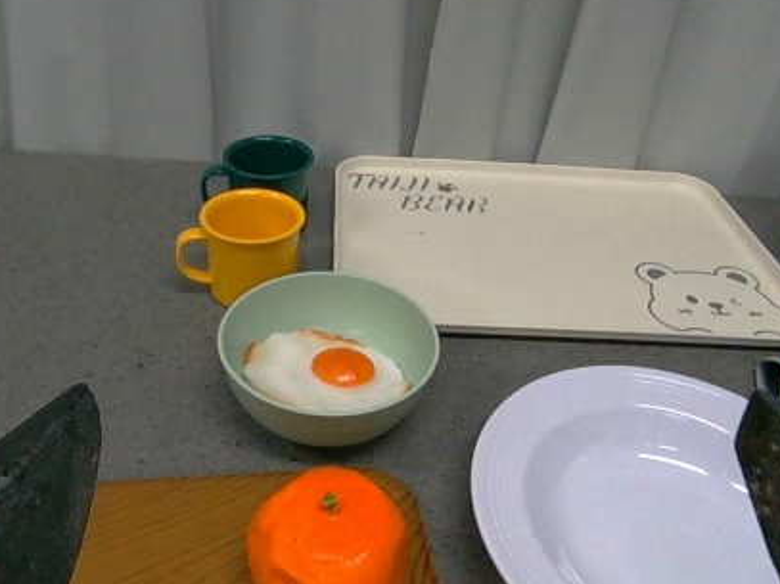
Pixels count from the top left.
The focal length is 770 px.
Would tapping the plate near 608,493 from the left move it closer to the middle of the image?
[a] no
[b] yes
[a]
Would panning the wrist camera slightly left bring the plate near 608,493 nearer the image centre?
[a] yes
[b] no
[b]
